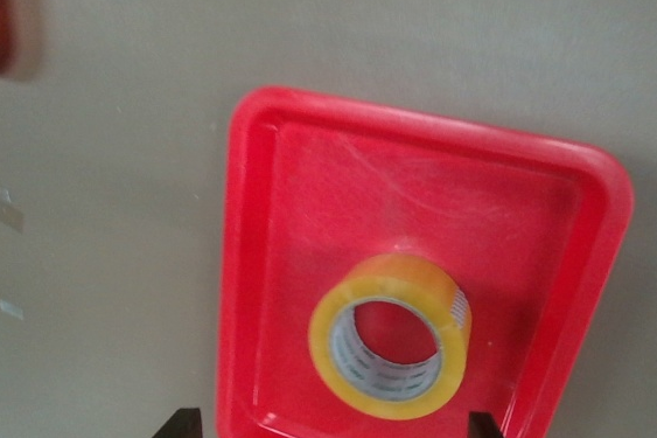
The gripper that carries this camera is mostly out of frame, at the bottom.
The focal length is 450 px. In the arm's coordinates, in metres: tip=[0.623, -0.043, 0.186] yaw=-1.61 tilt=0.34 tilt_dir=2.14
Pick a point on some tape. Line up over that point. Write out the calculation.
Tape: at (383, 389)
Where the gripper would land: (410, 287)
Offset right in the image ≈ -0.022 m
Offset up in the image ≈ -0.088 m
Image right, in the arm's axes = (cos(yaw), sin(yaw)) = (cos(-1.61), sin(-1.61)) = (-0.039, -0.999)
Image up, in the arm's axes = (-sin(yaw), cos(yaw)) = (0.999, -0.039)
Move = offset right × image right + offset up × image up = -0.022 × (-0.039, -0.999) + (-0.088) × (0.999, -0.039) = (-0.087, 0.025) m
New position = tip + move = (0.623, -0.043) + (-0.087, 0.025) = (0.536, -0.018) m
Length of the move = √((-0.087)² + 0.025²) = 0.091 m
Lined up already (within 0.02 m)? 0.091 ≥ 0.02, so no
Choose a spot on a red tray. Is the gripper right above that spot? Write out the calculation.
Red tray: at (339, 182)
Where the gripper would land: (410, 287)
Offset right in the image ≈ -0.063 m
Offset up in the image ≈ 0.058 m
Image right, in the arm's axes = (cos(yaw), sin(yaw)) = (cos(-1.61), sin(-1.61)) = (-0.039, -0.999)
Image up, in the arm's axes = (-sin(yaw), cos(yaw)) = (0.999, -0.039)
Move = offset right × image right + offset up × image up = -0.063 × (-0.039, -0.999) + 0.058 × (0.999, -0.039) = (0.060, 0.061) m
New position = tip + move = (0.623, -0.043) + (0.060, 0.061) = (0.683, 0.018) m
Length of the move = √(0.060² + 0.061²) = 0.086 m
Lined up (within 0.02 m)? 0.086 ≥ 0.02, so no
